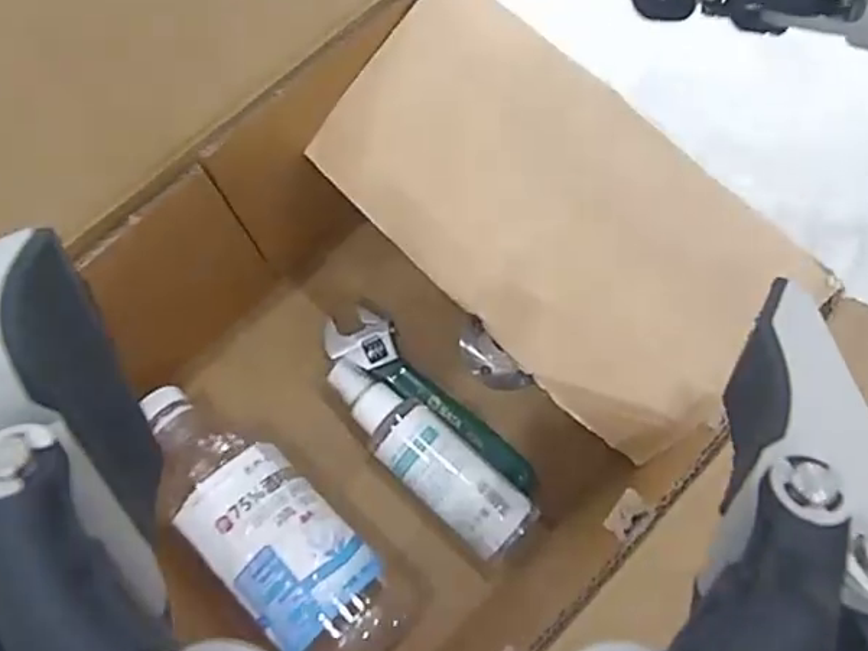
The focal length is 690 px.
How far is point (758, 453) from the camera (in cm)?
9.5
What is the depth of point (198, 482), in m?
0.36
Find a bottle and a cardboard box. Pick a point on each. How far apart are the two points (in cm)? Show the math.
Bottle: pixel (314, 586), depth ≈ 33.1 cm
Cardboard box: pixel (114, 52), depth ≈ 27.3 cm
Offset in the image plane ≈ 25.2 cm
Depth offset = 33.1 - 27.3 = 5.8 cm
Total distance = √(offset in the image plane² + depth offset²) = √(25.2² + 5.8²) = 25.9 cm
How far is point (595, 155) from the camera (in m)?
0.30
